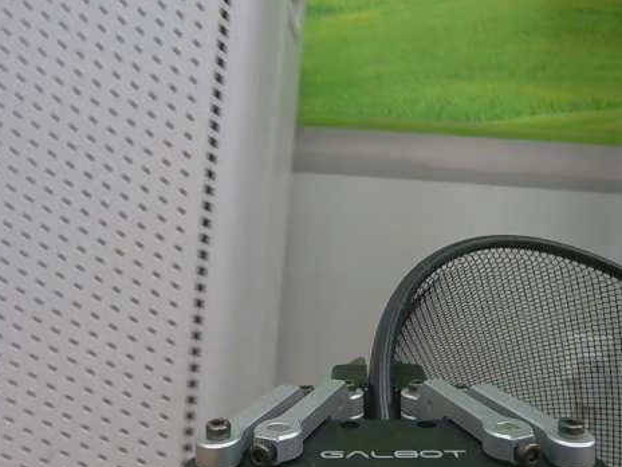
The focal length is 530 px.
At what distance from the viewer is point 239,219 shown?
1.574 feet

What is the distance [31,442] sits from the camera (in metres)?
0.48

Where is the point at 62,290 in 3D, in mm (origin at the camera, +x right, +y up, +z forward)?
(-220, -51, 484)

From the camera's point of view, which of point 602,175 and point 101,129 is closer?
point 101,129

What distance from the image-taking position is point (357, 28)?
3.281ft

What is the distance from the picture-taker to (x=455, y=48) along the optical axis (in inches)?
38.31

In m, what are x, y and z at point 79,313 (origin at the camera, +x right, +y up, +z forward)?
(-0.204, -0.071, 0.481)

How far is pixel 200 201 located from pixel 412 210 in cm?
57.4

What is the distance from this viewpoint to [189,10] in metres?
0.48

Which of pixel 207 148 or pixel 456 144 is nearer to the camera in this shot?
pixel 207 148

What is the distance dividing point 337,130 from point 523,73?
0.36 m

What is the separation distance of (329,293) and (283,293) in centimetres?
8.6

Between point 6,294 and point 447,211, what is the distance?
2.331 ft

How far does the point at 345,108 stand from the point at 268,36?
508mm

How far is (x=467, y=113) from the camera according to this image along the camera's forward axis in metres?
0.96

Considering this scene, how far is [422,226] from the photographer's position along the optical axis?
0.97 metres

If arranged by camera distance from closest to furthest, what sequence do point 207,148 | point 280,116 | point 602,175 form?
1. point 207,148
2. point 280,116
3. point 602,175

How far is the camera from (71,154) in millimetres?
488

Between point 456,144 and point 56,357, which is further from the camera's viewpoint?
point 456,144

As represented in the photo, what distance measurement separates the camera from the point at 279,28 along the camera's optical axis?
1.772 ft

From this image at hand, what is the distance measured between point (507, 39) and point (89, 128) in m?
0.78

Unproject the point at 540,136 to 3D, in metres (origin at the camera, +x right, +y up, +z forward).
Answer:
(0.421, 0.178, 0.944)

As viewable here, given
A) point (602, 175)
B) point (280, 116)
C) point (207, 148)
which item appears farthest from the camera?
point (602, 175)
